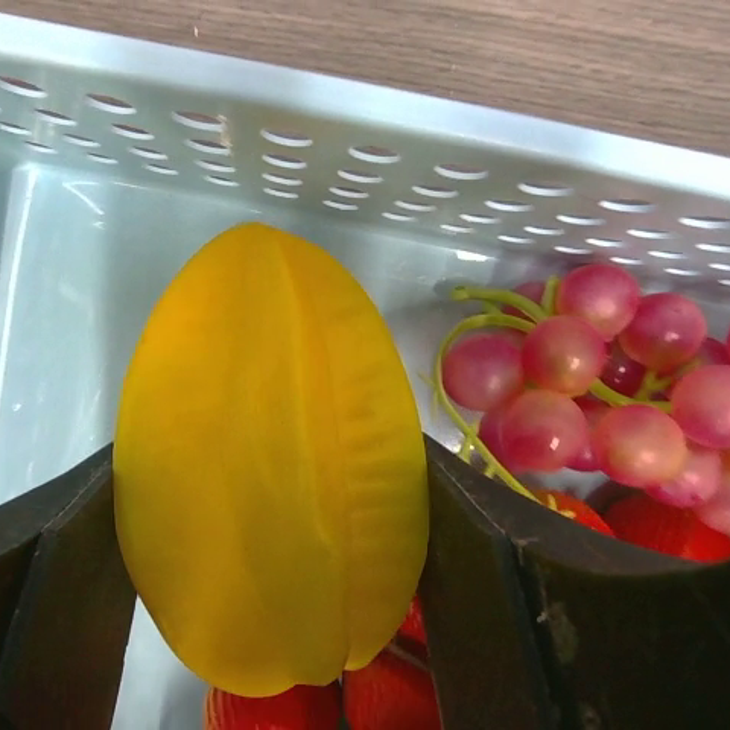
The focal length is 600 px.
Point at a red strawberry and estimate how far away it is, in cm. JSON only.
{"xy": [301, 707], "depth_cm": 15.3}
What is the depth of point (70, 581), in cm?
9.4
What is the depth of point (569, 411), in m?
0.13
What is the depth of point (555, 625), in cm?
6.8
